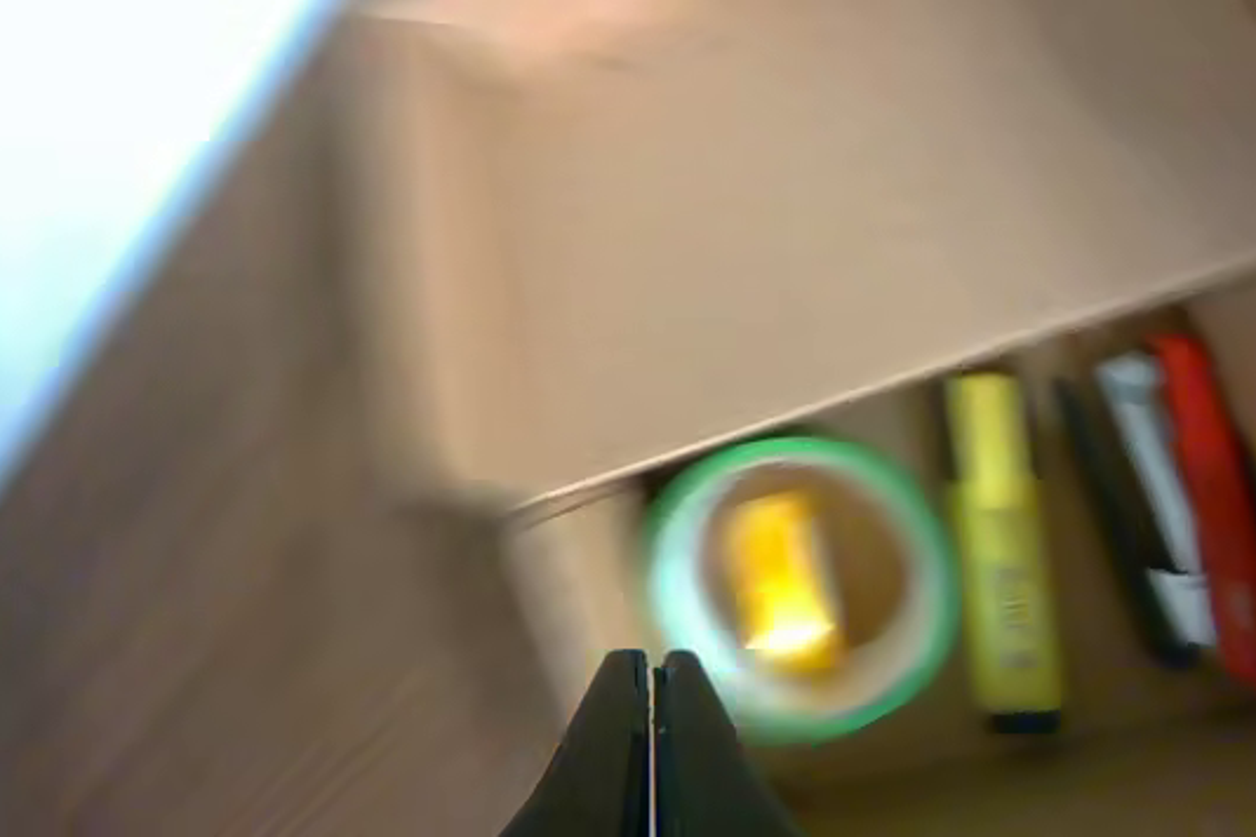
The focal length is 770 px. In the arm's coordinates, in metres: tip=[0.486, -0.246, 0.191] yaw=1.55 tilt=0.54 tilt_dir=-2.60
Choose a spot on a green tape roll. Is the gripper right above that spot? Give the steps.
Green tape roll: at (789, 708)
Spot straight below the gripper: (819, 508)
Gap right in the image ~ -0.006 m
Gap up in the image ~ -0.063 m
Image right, in the arm's axes = (cos(yaw), sin(yaw)) = (cos(1.55), sin(1.55)) = (0.021, 1.000)
Image up, in the arm's axes = (-sin(yaw), cos(yaw)) = (-1.000, 0.021)
Move = gap right * image right + gap up * image up = -0.006 * (0.021, 1.000) + (-0.063) * (-1.000, 0.021) = (0.063, -0.007) m
New position = tip + move = (0.486, -0.246) + (0.063, -0.007) = (0.549, -0.253) m
Distance to move = sqrt(0.063**2 + (-0.007)**2) = 0.063 m
Lined up (within 0.02 m)? 0.063 >= 0.02, so no
